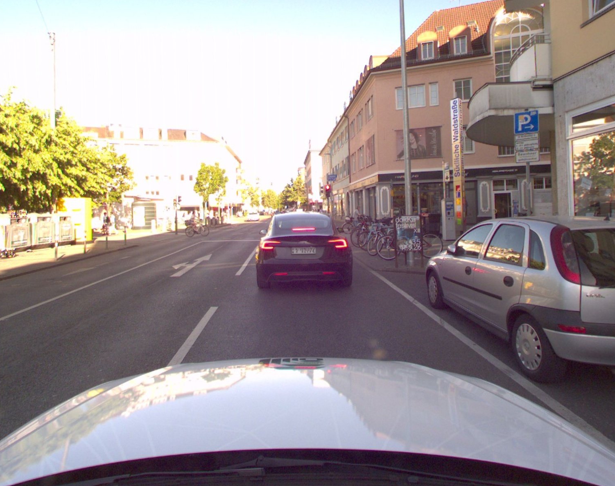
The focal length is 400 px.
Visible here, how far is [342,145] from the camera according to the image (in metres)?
45.3

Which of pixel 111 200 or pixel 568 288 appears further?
pixel 111 200

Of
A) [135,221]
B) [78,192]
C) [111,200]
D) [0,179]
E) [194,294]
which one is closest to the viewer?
[194,294]

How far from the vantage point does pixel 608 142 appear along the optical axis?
9697mm

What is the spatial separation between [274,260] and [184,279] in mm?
2869

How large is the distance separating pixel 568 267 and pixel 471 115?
9370 mm

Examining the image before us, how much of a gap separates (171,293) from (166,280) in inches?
66.5

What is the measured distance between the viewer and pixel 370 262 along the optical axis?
11.1 m

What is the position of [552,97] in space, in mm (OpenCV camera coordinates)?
(6111, -3632, 10059)

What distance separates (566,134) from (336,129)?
128ft

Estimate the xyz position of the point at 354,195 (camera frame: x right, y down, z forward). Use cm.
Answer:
(444, -465, 3864)

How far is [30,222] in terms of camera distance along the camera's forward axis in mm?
16151

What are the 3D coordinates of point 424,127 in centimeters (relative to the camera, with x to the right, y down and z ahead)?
(798, -794, 2731)

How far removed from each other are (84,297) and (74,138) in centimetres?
1668

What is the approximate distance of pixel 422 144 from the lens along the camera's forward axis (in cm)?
2744

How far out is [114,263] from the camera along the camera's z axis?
12.8 m

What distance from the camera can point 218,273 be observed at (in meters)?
9.53

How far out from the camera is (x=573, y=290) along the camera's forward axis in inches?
133

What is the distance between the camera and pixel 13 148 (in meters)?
16.1

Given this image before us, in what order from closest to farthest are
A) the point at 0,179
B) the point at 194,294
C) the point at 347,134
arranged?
the point at 194,294
the point at 0,179
the point at 347,134

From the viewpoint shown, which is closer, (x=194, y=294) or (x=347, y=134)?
(x=194, y=294)

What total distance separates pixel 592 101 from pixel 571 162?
1.42 meters

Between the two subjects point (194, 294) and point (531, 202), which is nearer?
point (194, 294)
